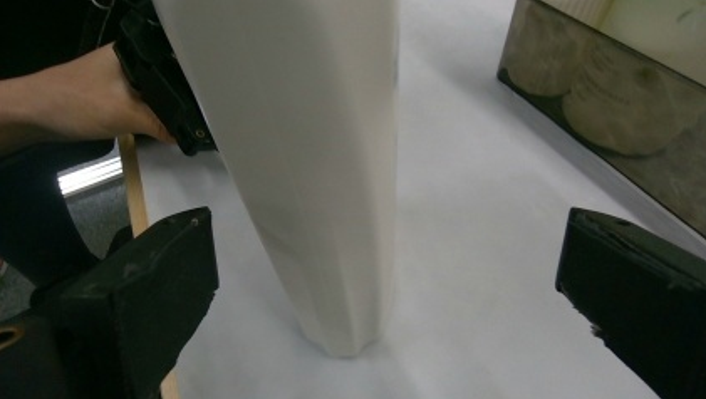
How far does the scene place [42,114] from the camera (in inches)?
9.49

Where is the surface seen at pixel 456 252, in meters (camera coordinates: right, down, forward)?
(0.065, 0.033, 0.227)

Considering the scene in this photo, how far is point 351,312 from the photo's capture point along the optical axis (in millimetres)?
151

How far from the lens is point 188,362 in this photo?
7.80 inches

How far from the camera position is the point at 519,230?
0.234 meters

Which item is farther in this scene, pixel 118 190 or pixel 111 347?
pixel 118 190

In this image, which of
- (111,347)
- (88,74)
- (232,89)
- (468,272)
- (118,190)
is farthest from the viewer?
(118,190)

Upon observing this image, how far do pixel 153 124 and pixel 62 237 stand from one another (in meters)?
0.252

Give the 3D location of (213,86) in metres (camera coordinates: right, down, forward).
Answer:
(-0.030, -0.025, 0.079)

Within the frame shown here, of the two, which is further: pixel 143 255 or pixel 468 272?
pixel 468 272

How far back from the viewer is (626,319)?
2.76 inches

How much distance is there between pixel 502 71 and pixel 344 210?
27.6cm

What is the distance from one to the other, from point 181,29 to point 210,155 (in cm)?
23.6

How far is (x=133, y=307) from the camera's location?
0.193 feet

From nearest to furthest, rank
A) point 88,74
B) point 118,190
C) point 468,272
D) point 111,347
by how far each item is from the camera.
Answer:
1. point 111,347
2. point 468,272
3. point 88,74
4. point 118,190

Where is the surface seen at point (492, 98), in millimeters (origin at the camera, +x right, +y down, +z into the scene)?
(120, -87, 312)

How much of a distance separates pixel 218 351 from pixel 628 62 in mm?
292

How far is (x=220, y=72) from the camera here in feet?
0.248

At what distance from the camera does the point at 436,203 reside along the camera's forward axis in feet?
0.822

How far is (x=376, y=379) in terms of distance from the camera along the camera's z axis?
18.7cm

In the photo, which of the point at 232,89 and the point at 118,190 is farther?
the point at 118,190

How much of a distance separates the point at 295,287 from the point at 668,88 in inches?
9.06

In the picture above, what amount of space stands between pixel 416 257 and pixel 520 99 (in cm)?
17.9
